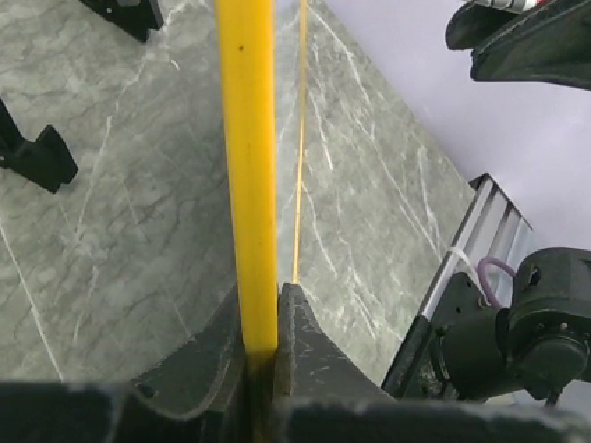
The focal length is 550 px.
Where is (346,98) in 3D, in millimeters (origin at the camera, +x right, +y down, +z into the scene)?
(50, -122, 541)

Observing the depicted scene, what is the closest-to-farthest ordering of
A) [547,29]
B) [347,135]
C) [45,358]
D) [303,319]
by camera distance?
[303,319] < [547,29] < [45,358] < [347,135]

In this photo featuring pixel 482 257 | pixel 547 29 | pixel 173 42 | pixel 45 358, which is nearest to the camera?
pixel 547 29

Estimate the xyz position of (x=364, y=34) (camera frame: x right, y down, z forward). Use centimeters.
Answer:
(7.8, -21.1, 61.7)

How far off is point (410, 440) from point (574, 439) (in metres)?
0.010

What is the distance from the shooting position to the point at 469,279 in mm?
521

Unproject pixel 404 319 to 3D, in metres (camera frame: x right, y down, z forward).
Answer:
(0.090, 0.081, 0.447)

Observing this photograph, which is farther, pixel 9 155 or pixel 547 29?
pixel 9 155

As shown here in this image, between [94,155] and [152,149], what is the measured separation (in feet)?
0.137

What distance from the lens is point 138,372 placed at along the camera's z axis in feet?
0.948

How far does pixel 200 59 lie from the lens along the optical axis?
1.413 feet

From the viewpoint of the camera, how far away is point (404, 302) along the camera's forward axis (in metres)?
0.457

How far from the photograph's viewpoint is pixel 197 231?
1.163ft

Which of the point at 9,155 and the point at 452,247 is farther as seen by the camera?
the point at 452,247

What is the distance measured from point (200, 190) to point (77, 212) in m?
0.088

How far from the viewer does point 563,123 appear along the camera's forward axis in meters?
0.595

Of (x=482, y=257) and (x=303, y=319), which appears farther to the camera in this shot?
(x=482, y=257)

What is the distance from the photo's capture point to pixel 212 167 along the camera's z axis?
0.388 metres

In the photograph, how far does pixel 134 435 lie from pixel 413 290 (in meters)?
0.452

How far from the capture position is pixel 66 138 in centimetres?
32.4

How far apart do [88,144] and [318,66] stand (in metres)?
0.273

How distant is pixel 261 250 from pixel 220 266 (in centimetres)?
27.4

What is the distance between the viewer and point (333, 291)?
41.0cm
